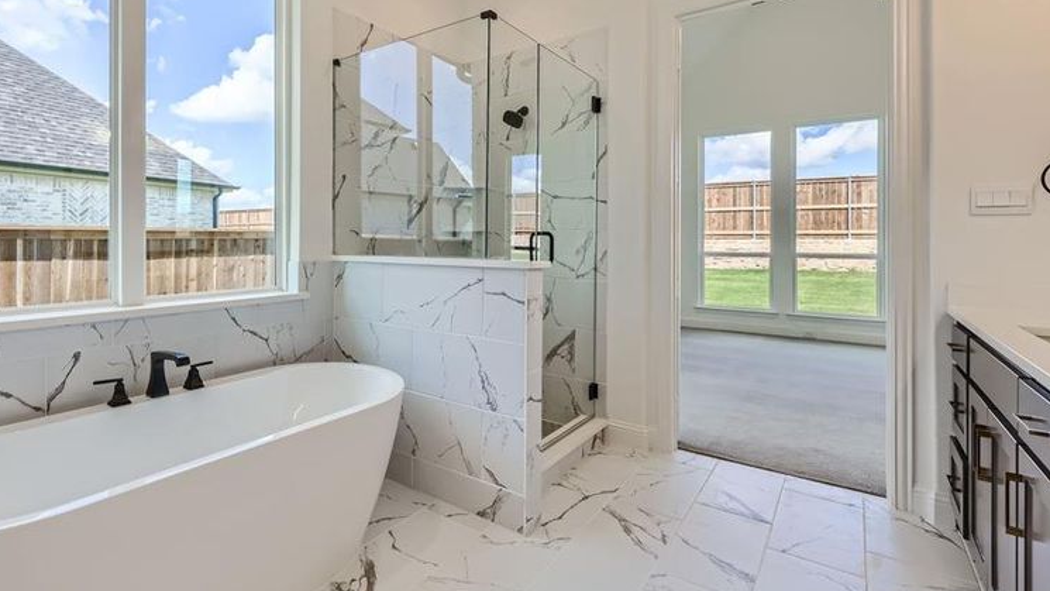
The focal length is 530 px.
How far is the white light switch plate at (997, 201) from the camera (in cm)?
199.0
